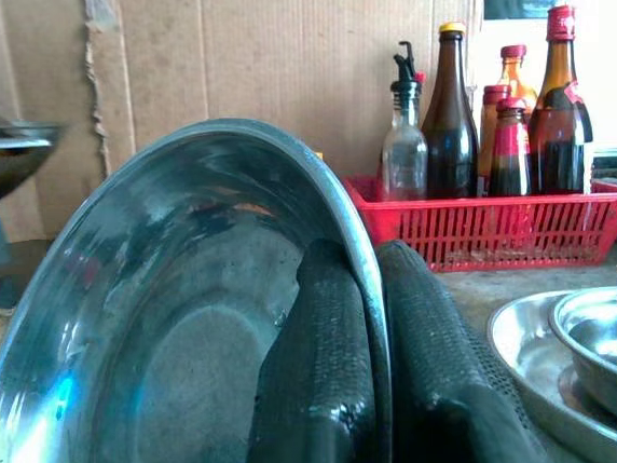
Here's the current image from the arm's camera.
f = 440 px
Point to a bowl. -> (161, 330)
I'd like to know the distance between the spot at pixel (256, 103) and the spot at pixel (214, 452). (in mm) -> about 549 mm
